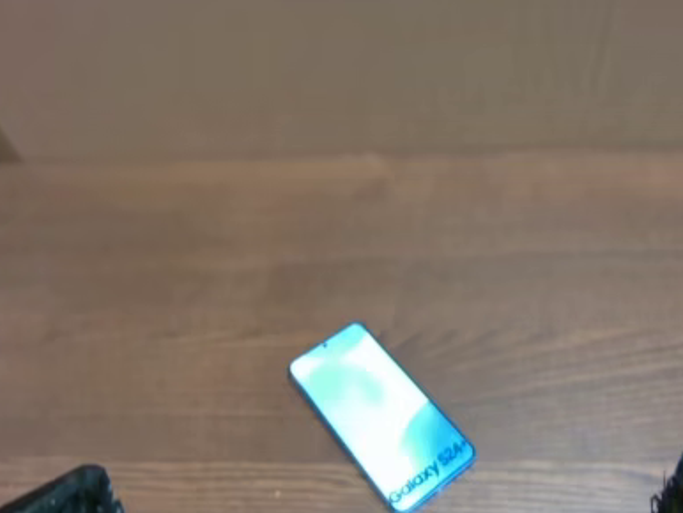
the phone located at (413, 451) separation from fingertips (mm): 338
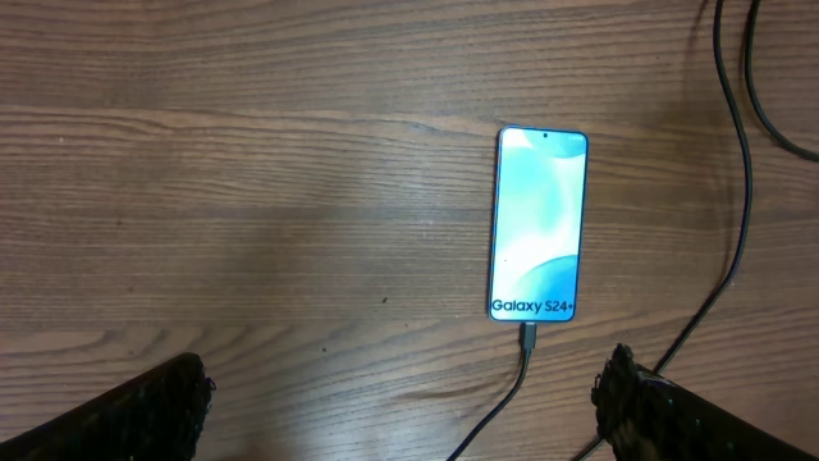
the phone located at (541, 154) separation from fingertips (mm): 279
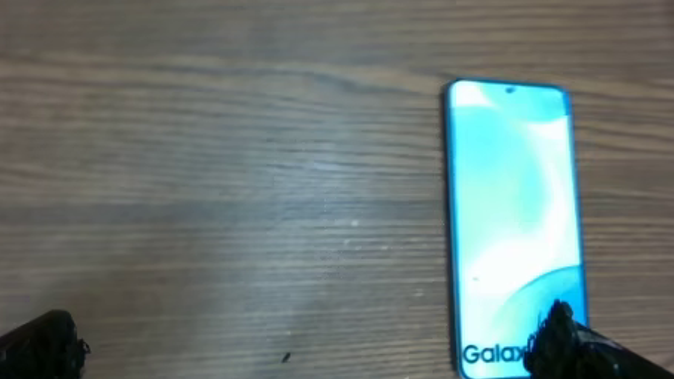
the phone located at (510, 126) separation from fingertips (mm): 208
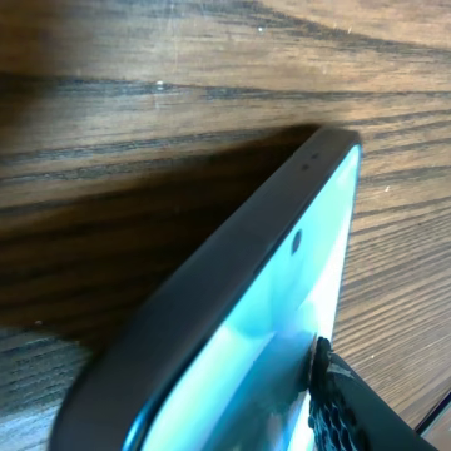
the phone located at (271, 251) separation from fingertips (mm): 42
